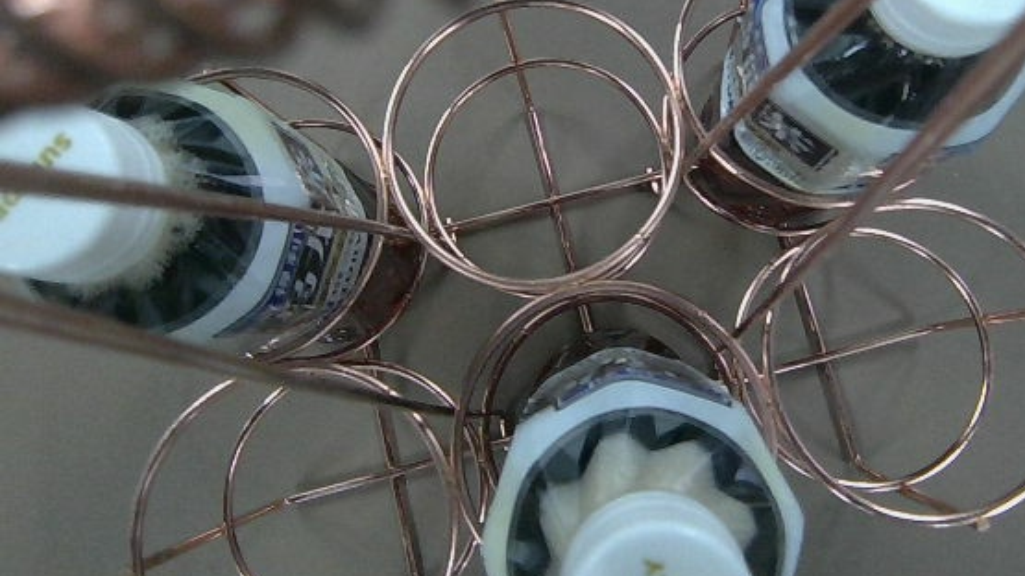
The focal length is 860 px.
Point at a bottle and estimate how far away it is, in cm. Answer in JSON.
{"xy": [641, 501], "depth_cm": 15.5}
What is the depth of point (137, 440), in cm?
33.8
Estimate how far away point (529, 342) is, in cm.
34.5
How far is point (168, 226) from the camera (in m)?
0.180
